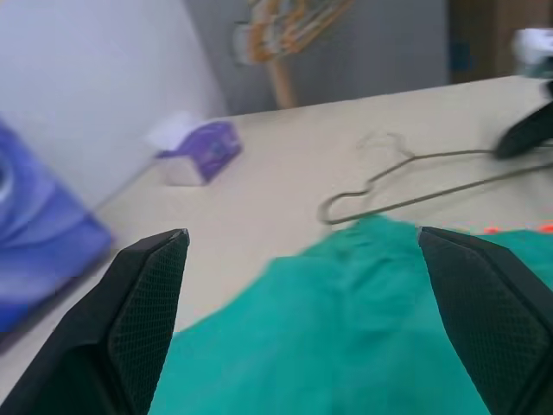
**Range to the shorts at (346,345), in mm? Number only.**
224

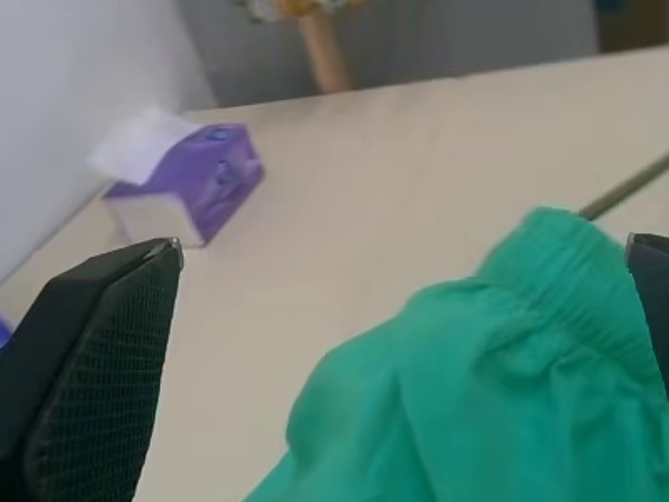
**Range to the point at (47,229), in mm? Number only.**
687

